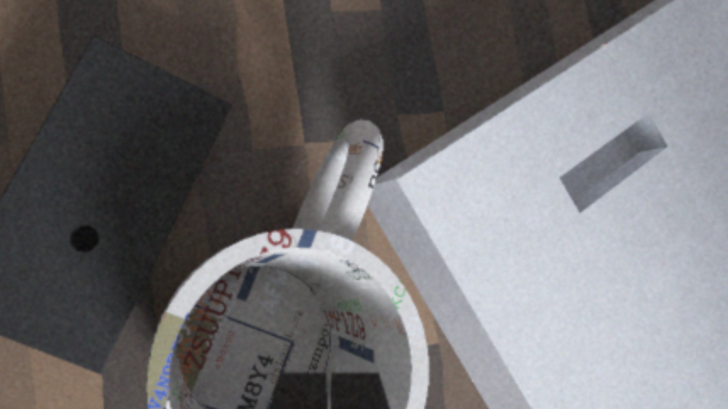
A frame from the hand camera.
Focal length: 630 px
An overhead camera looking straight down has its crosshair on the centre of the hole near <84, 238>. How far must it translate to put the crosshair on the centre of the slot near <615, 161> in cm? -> 17
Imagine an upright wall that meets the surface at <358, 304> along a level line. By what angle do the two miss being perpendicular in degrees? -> 84
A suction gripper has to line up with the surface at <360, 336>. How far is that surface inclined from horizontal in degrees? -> 84
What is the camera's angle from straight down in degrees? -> 20
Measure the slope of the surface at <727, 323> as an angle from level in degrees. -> 0
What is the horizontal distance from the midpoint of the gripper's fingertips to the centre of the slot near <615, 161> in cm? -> 14
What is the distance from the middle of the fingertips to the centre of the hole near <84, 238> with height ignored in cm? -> 6
